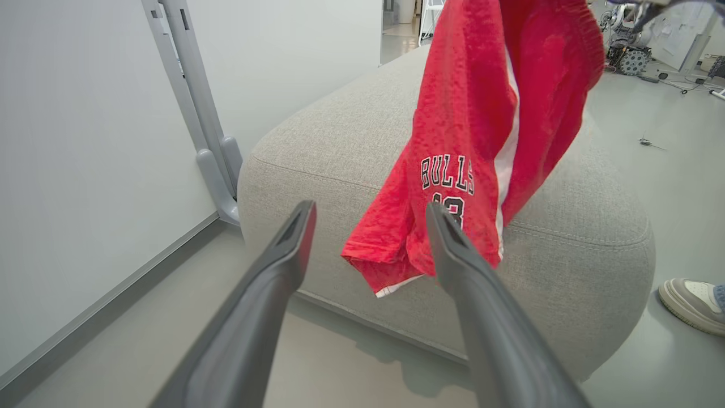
Compare the depth of point (x=392, y=128) and point (x=623, y=324). Which is farther?

point (x=392, y=128)

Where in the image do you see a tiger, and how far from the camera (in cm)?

Not found

How far is the seat at (x=340, y=130) from me, looking through this camera, in cm?

39.5

Need depth of point (x=291, y=362) from the camera. [cm]

44.8

